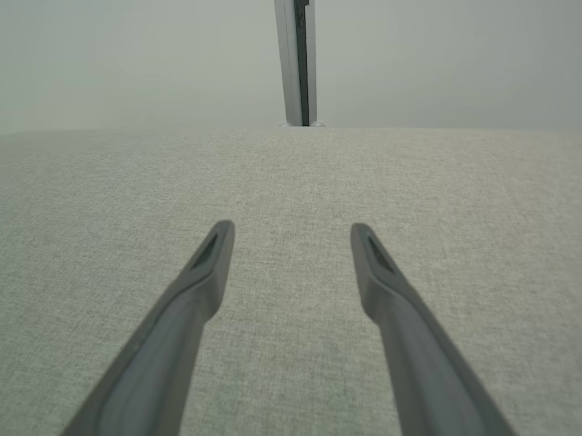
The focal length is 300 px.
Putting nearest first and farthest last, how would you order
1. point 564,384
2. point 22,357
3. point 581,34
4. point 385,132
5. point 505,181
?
1. point 564,384
2. point 22,357
3. point 505,181
4. point 385,132
5. point 581,34

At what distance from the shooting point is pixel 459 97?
0.580 m

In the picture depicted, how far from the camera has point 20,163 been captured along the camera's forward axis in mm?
366

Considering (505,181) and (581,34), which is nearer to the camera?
(505,181)

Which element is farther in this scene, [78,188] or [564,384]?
[78,188]

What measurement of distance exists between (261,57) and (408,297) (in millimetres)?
638

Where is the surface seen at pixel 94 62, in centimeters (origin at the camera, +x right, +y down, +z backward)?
(-44.7, -35.5, -66.7)

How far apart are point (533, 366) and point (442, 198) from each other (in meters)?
0.129

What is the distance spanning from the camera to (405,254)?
0.188 metres

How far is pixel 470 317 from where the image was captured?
0.502 ft

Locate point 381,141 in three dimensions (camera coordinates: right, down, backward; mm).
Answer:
(99, -84, -324)

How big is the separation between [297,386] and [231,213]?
13.6 cm

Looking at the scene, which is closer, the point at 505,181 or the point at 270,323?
the point at 270,323

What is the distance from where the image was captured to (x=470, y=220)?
207mm

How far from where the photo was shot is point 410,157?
0.939ft

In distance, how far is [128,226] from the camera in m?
0.232

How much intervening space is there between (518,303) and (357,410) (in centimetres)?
10.5

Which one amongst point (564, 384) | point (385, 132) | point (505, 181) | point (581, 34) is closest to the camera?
point (564, 384)

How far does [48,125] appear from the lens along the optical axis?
80.7cm

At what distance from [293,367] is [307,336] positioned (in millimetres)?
16

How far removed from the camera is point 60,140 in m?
0.419

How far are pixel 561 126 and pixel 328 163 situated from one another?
0.595 meters

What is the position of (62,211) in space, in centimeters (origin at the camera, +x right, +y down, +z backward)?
(-20.1, -0.6, -26.1)
